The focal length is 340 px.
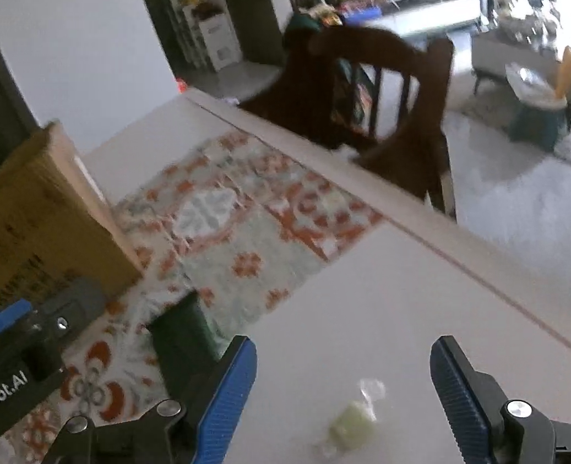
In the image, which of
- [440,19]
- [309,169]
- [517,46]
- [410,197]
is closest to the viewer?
[410,197]

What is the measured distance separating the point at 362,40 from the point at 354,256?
14.87 inches

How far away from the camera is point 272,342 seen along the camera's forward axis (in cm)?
21.8

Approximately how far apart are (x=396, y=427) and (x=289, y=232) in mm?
174

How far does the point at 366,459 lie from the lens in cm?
15.0

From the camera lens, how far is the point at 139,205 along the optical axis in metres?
0.395

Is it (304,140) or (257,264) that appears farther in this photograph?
(304,140)

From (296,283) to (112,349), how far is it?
6.84 inches

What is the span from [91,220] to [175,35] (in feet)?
13.881

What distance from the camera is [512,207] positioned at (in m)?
1.081

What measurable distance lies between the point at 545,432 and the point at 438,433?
11.8 cm

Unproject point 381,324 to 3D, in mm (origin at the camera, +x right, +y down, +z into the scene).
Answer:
(60, 59, 203)

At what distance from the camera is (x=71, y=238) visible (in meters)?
0.238

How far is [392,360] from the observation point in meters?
0.184

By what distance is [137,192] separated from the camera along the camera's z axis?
418 millimetres

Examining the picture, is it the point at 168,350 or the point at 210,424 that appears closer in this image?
the point at 210,424

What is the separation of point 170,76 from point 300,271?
1.363 m

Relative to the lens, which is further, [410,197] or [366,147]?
[366,147]

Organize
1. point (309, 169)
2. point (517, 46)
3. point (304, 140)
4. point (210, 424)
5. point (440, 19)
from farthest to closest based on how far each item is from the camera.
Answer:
point (440, 19) → point (517, 46) → point (304, 140) → point (309, 169) → point (210, 424)

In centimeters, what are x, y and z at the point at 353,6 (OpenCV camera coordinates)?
(40.4, -161.0, 199.2)

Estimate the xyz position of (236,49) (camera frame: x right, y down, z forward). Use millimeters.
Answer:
(-587, -1922, 3225)

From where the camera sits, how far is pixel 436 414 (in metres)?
0.153

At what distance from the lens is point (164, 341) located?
233 mm
